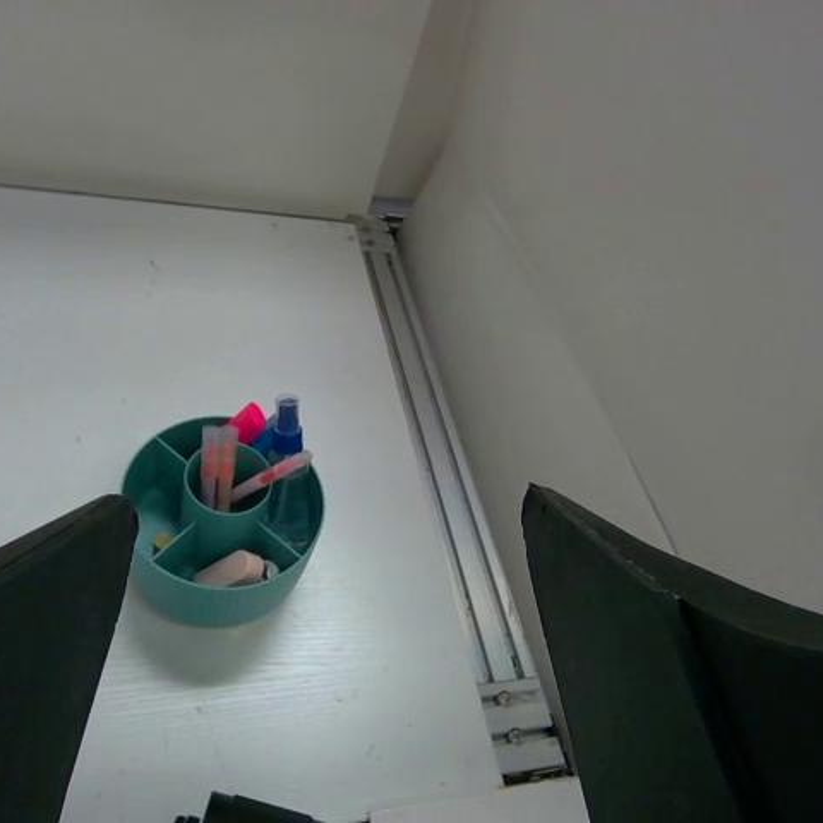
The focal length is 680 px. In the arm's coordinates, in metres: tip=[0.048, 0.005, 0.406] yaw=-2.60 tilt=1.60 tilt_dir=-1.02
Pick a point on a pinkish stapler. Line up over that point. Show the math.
Pinkish stapler: pixel (230, 568)
Where the gripper would land: below the picture
Gap right in the picture ≈ -0.012 m
Gap up in the picture ≈ 0.149 m
Picture right, in the arm's axes = (cos(yaw), sin(yaw)) = (cos(-2.60), sin(-2.60)) = (-0.857, -0.516)
Picture up, in the arm's axes = (-sin(yaw), cos(yaw)) = (0.516, -0.857)
Move = gap right × picture right + gap up × picture up = -0.012 × (-0.857, -0.516) + 0.149 × (0.516, -0.857) = (0.087, -0.122) m
Target = tip + move = (0.048, 0.005) + (0.087, -0.122) = (0.135, -0.117) m
Distance to move = √(0.087² + (-0.122)²) = 0.150 m
Lined up already (within 0.02 m)? 0.150 ≥ 0.02, so no
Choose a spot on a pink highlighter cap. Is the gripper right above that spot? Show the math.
Pink highlighter cap: pixel (249, 420)
Where the gripper would land: below the picture
Gap right in the picture ≈ -0.012 m
Gap up in the picture ≈ 0.255 m
Picture right, in the arm's axes = (cos(yaw), sin(yaw)) = (cos(-2.60), sin(-2.60)) = (-0.857, -0.516)
Picture up, in the arm's axes = (-sin(yaw), cos(yaw)) = (0.516, -0.857)
Move = gap right × picture right + gap up × picture up = -0.012 × (-0.857, -0.516) + 0.255 × (0.516, -0.857) = (0.142, -0.212) m
Target = tip + move = (0.048, 0.005) + (0.142, -0.212) = (0.190, -0.207) m
Distance to move = √(0.142² + (-0.212)²) = 0.255 m
Lined up (within 0.02 m)? 0.255 ≥ 0.02, so no
